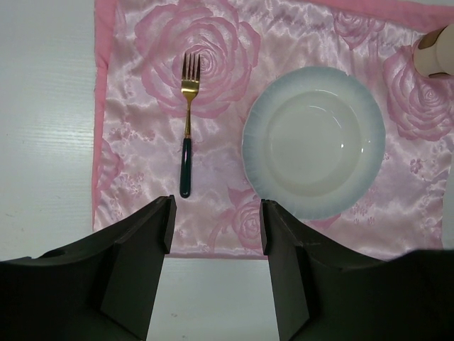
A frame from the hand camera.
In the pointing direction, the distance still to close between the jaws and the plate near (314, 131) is 23 cm.
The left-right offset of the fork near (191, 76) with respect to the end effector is 4 cm to the left.
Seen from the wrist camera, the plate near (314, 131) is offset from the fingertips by 13 cm to the right.
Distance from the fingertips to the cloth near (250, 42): 30 cm.
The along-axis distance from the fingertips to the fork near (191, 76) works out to 25 cm.
